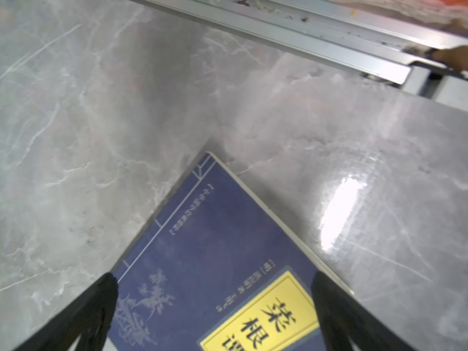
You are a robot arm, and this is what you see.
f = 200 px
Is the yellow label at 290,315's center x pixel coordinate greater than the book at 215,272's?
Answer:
Yes.
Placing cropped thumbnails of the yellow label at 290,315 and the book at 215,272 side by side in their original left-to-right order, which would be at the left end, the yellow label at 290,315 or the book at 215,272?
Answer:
The book.
